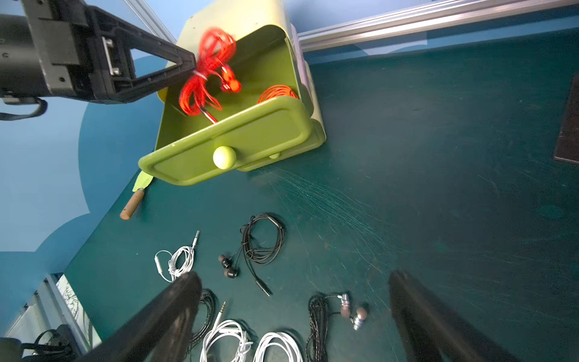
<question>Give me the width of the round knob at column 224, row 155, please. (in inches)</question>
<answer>1.0</answer>
